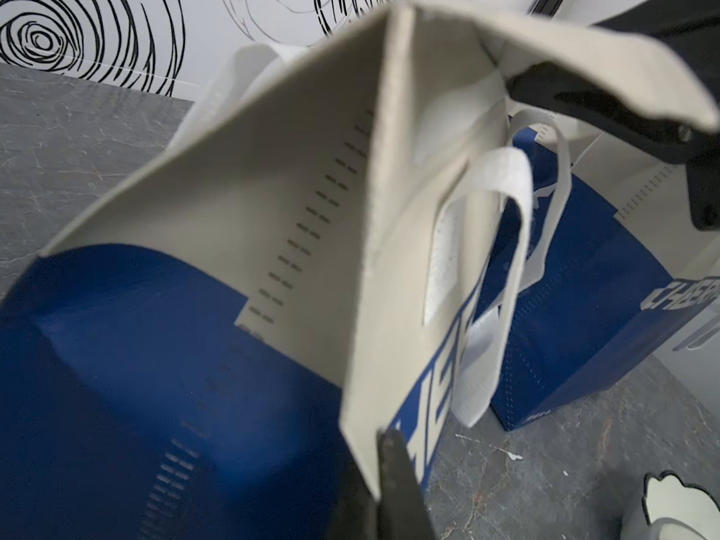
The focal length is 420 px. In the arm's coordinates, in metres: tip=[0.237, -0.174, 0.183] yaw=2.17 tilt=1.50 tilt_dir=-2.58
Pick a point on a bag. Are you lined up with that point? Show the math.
Bag: pixel (635, 270)
Where the gripper would land if it went straight down: (374, 448)
Offset right in the picture ≈ 0.220 m
Offset up in the picture ≈ 0.188 m
Picture right, in the arm's axes = (cos(yaw), sin(yaw)) = (cos(2.17), sin(2.17)) = (-0.564, 0.826)
Picture up, in the arm's axes = (-sin(yaw), cos(yaw)) = (-0.826, -0.564)
Move = offset right × picture right + offset up × picture up = 0.220 × (-0.564, 0.826) + 0.188 × (-0.826, -0.564) = (-0.279, 0.076) m
New position = tip + move = (0.237, -0.174) + (-0.279, 0.076) = (-0.042, -0.098) m
Distance to move = √((-0.279)² + 0.076²) = 0.289 m
Lined up (within 0.02 m)? 0.289 ≥ 0.02, so no
